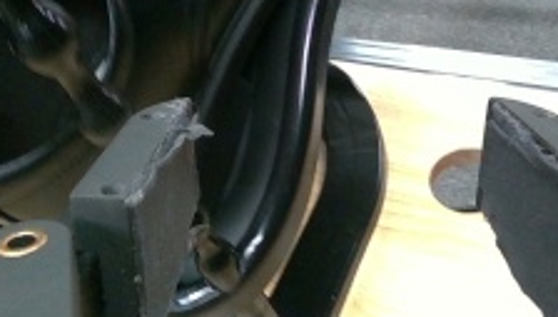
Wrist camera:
From the camera's viewpoint, the farther of the spot at (499, 310) and the spot at (145, 248) is the spot at (499, 310).
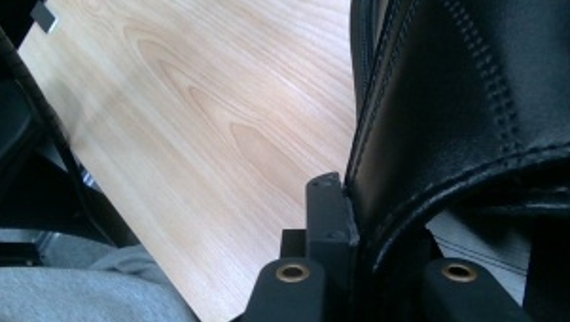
From the camera's viewpoint, the farther of the boot located at (525, 82) and the spot at (228, 86) is the spot at (228, 86).
